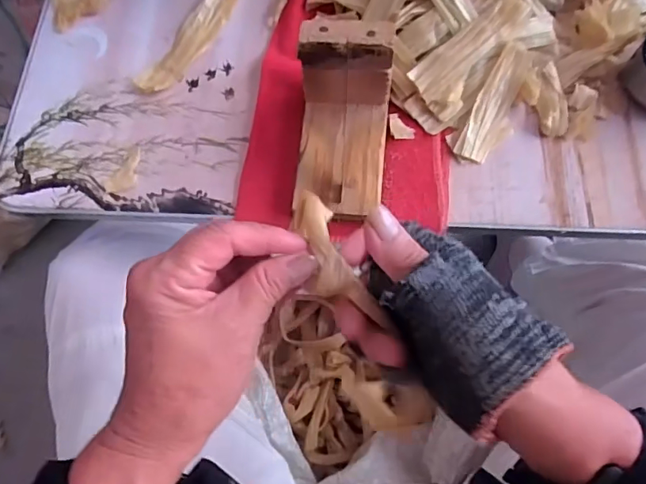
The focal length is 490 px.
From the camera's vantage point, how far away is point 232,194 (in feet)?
1.19

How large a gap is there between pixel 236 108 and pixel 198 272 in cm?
20.1

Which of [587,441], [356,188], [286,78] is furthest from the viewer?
[286,78]

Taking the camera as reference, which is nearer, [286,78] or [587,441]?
[587,441]

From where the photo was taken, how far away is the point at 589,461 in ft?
0.70

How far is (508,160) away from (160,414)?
0.28 meters

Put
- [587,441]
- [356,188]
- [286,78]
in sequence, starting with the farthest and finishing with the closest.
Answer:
[286,78], [356,188], [587,441]

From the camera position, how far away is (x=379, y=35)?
0.30 metres

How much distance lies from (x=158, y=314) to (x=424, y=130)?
0.771 ft

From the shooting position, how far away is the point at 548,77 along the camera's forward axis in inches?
14.32

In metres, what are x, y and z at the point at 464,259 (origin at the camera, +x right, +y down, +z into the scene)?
(0.070, 0.009, 0.243)

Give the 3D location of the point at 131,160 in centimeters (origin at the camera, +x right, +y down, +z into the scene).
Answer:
(-14.6, -6.2, 37.6)

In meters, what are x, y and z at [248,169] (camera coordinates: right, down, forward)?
(-0.055, -0.054, 0.365)

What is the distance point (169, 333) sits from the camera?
0.708 ft

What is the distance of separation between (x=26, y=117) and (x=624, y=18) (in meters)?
0.46

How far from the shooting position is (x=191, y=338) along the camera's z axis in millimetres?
217

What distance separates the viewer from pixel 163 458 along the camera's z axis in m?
0.21

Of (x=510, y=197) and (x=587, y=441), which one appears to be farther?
(x=510, y=197)

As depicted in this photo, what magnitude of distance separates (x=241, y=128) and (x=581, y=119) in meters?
0.25

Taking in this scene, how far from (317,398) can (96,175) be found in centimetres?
34.4

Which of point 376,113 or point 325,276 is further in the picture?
point 376,113

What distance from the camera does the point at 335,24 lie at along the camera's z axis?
306 mm

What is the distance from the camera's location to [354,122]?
353 millimetres
